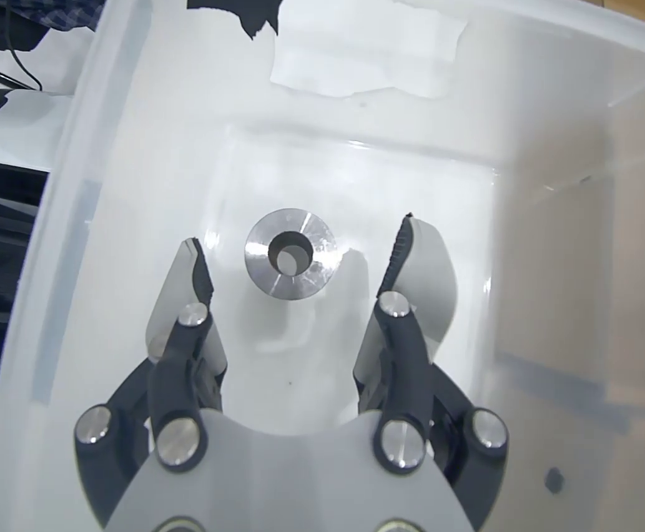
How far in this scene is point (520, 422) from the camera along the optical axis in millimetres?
145

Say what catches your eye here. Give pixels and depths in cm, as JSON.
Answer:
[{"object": "metal bushing", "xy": [290, 263], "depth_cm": 12.7}]

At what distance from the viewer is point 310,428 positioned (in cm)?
16.9

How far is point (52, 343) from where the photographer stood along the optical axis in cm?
7.7

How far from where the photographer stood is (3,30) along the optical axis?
29.6cm

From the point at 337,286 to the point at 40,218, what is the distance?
0.134 meters

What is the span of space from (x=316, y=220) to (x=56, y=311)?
9.0 cm

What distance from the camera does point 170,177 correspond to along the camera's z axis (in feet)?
0.512

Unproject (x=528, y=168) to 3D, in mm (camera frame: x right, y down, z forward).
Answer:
(113, -53, 162)

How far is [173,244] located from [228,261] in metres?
0.033

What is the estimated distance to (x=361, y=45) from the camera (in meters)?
0.108

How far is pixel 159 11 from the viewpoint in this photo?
90 mm

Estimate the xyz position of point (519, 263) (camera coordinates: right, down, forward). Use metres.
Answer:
(0.105, -0.001, 0.163)

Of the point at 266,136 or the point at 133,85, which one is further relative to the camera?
the point at 266,136

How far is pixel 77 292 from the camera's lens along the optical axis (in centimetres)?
8.6

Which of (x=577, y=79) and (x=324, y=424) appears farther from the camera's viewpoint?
(x=324, y=424)

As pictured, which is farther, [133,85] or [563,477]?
[563,477]

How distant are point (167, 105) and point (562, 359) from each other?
20.2cm
